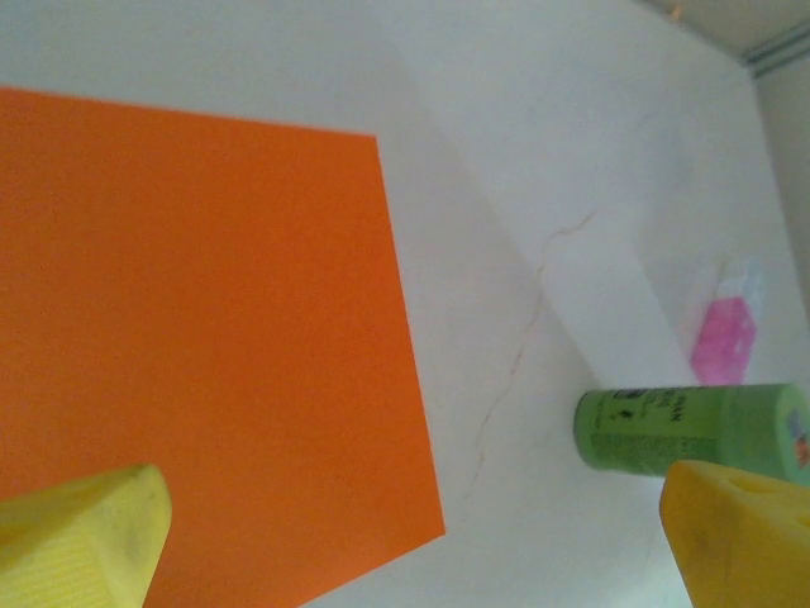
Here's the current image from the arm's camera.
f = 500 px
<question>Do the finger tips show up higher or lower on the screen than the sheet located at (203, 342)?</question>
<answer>lower</answer>
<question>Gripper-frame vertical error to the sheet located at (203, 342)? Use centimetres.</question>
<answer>2.1 cm down</answer>
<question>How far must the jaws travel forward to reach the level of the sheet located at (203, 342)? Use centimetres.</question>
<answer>approximately 9.0 cm</answer>
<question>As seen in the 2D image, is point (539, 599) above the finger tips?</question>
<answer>no</answer>
